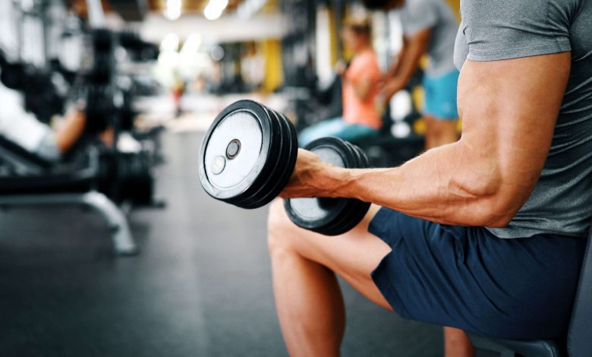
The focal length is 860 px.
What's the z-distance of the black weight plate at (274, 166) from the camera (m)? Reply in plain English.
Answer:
It's roughly 1.30 metres from the lens.
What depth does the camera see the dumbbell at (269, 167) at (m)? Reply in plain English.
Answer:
Depth: 1.30 metres.
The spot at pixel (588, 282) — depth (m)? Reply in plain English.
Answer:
Approximately 1.23 metres.
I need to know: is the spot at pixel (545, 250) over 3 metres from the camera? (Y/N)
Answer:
N
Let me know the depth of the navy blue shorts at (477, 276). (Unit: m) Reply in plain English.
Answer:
The depth is 1.31 metres.
